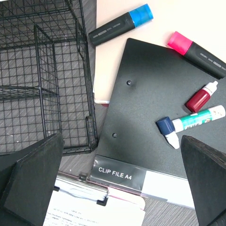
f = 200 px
the pink-capped marker at (x=198, y=52) left or right of hand: Right
the black clip file at (x=217, y=141) left or right of hand: Right
the teal-and-white tube at (x=191, y=121) left or right of hand: Right
the little dark red bottle at (x=200, y=98) left or right of hand: Right
jaw tip to the blue-capped marker at (x=120, y=24) distance: 23 cm
remaining stroke from the gripper tips to the black clip file at (x=217, y=141): 9 cm
